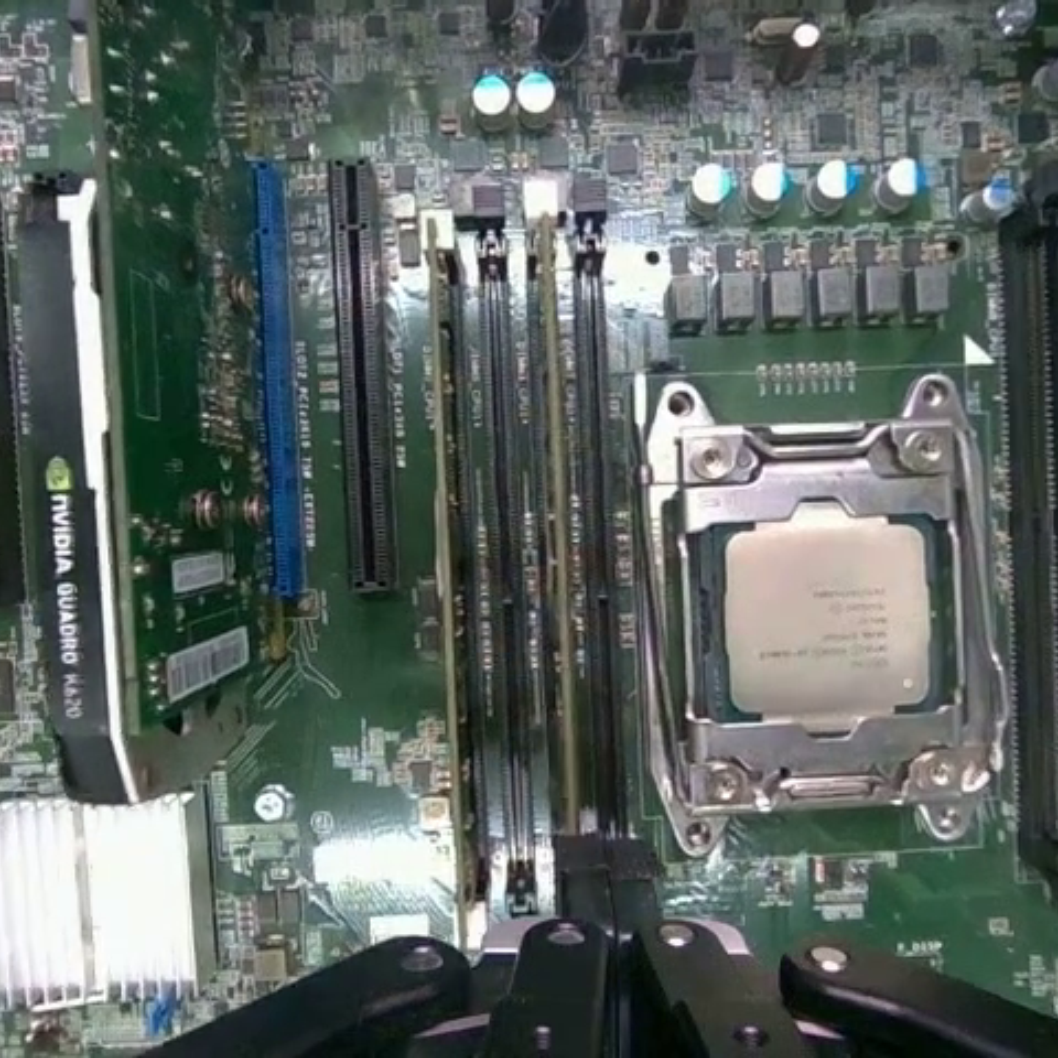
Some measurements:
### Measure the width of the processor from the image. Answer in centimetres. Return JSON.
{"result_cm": 4}

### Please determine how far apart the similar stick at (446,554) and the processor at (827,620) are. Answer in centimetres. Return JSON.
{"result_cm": 8}

